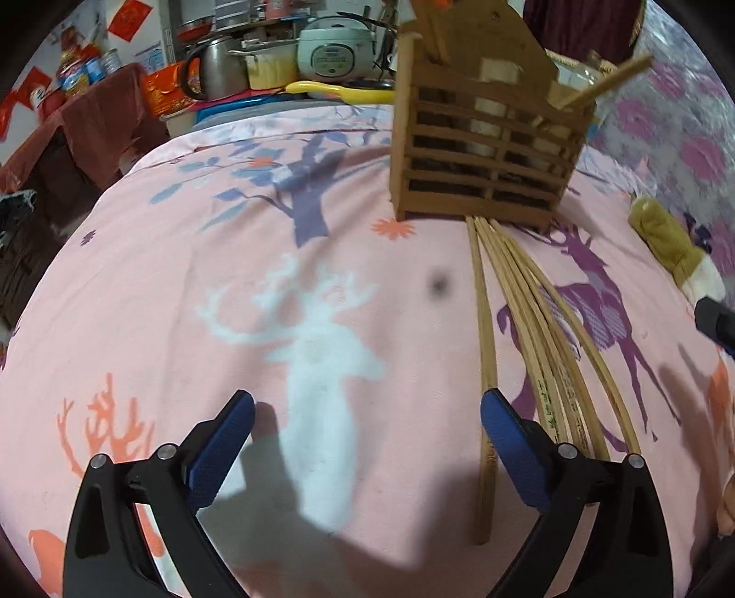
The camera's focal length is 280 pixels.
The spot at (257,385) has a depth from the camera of 4.8 in.
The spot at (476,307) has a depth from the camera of 6.1 in.
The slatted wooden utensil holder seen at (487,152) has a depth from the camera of 6.4 in.
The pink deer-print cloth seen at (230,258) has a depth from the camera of 6.6 in.
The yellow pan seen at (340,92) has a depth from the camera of 17.5 in.
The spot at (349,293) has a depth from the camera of 6.1 in.
